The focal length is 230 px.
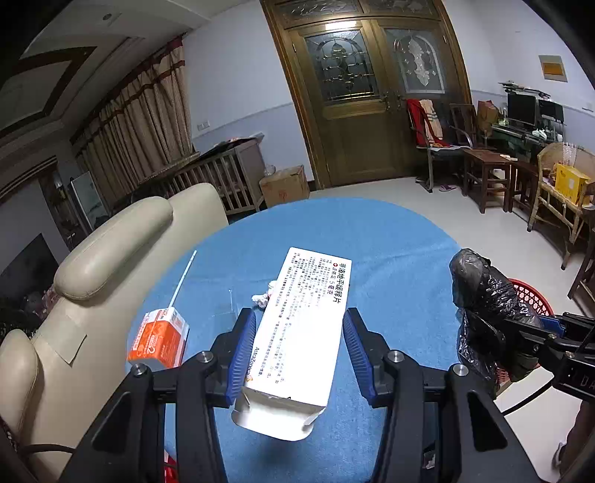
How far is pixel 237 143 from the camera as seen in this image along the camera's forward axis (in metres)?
2.149

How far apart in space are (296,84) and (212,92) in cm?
107.1

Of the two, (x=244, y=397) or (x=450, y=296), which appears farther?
(x=450, y=296)

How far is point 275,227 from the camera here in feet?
2.495

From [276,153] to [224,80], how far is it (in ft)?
4.016

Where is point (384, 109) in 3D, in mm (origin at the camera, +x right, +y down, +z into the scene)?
(1032, -1719, 2143)

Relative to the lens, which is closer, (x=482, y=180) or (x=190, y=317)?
(x=190, y=317)

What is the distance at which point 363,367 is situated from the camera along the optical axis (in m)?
0.083

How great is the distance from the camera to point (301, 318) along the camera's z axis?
0.432ft

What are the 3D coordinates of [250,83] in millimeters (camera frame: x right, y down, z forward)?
(-557, -2068, 2132)

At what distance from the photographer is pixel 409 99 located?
77.93 inches

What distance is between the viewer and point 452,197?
1850 mm

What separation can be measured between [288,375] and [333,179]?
291.2 centimetres

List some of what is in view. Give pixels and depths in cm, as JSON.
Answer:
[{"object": "blue round table", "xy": [391, 242], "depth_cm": 53.3}, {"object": "white medicine box", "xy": [301, 320], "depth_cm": 13.1}]

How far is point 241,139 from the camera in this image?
2163 millimetres

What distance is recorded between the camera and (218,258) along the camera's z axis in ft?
2.263

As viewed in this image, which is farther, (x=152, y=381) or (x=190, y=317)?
(x=190, y=317)

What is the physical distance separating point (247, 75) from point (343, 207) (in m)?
2.504
